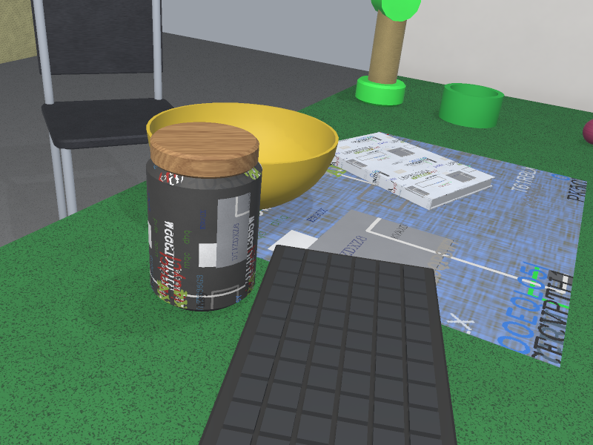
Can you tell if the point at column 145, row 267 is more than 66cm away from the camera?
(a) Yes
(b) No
(b) No
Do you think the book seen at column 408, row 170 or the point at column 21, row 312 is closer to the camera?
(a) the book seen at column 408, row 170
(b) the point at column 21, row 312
(b) the point at column 21, row 312
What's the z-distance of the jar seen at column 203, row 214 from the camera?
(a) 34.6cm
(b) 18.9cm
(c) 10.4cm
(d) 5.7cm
(a) 34.6cm
